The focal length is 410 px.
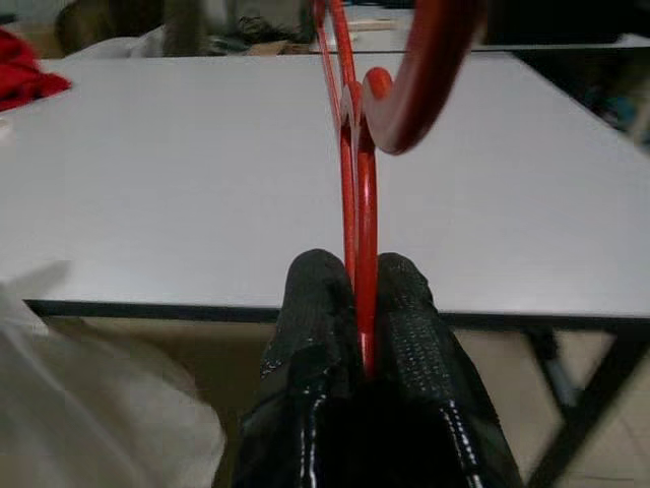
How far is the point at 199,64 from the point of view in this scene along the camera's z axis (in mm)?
844

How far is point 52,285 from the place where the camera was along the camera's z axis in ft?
0.981

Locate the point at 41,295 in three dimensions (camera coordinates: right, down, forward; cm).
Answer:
(-20.1, 3.9, 29.1)

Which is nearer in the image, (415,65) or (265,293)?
(415,65)

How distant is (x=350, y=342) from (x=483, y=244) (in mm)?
281

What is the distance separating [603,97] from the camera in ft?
2.973

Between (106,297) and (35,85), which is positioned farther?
(35,85)

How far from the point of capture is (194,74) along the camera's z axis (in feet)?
2.612

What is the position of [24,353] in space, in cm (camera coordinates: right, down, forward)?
(-20.0, 7.5, 27.5)

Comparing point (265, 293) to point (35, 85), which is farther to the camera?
point (35, 85)

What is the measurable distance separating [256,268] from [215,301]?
0.039 meters

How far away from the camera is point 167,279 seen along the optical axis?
0.300 meters

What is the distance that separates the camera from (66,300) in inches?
11.29

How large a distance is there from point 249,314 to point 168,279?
0.236 feet

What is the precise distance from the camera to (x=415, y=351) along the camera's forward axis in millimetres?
61

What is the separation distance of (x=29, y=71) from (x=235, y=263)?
0.630 metres

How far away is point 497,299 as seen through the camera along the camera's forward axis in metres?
0.273

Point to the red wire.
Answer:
[358,233]
